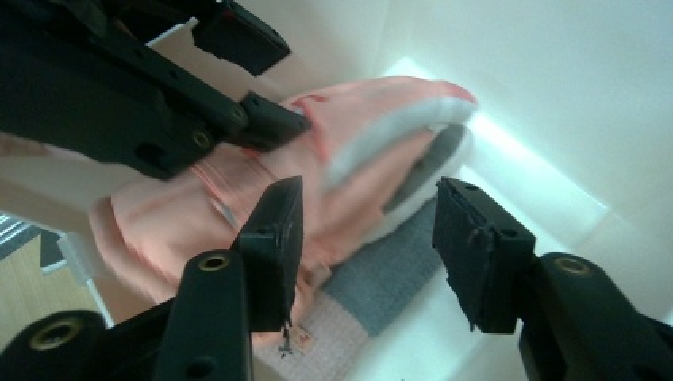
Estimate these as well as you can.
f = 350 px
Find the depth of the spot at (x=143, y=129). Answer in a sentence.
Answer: From the lens, the spot at (x=143, y=129) is about 9.2 cm away.
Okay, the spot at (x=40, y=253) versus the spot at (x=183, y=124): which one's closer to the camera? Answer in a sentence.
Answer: Between the spot at (x=40, y=253) and the spot at (x=183, y=124), the one that comes first in depth is the spot at (x=183, y=124).
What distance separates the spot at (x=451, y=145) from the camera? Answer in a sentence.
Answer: The camera sees the spot at (x=451, y=145) at a depth of 20.8 cm.
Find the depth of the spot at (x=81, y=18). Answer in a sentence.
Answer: Measured from the camera, the spot at (x=81, y=18) is 8.2 cm away.
